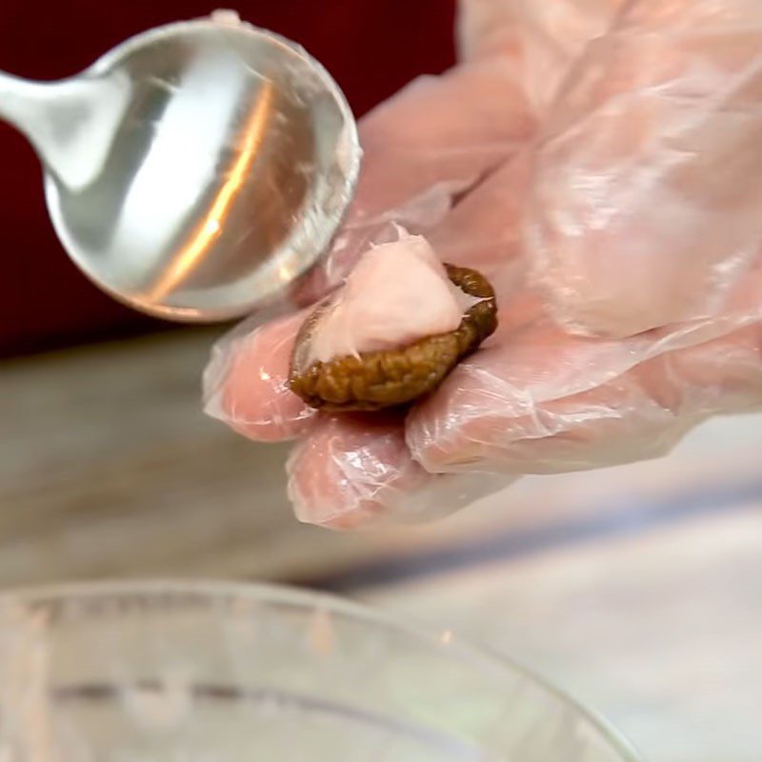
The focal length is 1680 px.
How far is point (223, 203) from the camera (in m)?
0.310
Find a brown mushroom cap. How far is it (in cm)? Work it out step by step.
Location: (393, 365)
Opposite edges: (298, 395), (496, 317)
Apparent span = sqrt((496 - 298)^2 + (395 - 317)^2) = 213 px
Actual span: about 3.3 cm
Distance from the camera = focal length * actual span / apparent span = 1680 * 3.3 / 213 = 26.0 cm
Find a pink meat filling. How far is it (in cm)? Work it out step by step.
Location: (390, 302)
Opposite edges: (311, 344), (445, 273)
Apparent span = sqrt((445 - 311)^2 + (344 - 273)^2) = 152 px
Actual span: about 2.4 cm
Distance from the camera = focal length * actual span / apparent span = 1680 * 2.4 / 152 = 26.5 cm
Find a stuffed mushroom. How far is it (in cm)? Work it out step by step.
Location: (391, 330)
Opposite edges: (292, 391), (479, 274)
Apparent span = sqrt((479 - 292)^2 + (391 - 274)^2) = 221 px
Actual span: about 3.5 cm
Distance from the camera = focal length * actual span / apparent span = 1680 * 3.5 / 221 = 26.6 cm
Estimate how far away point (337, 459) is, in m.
0.278
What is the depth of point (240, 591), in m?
0.345
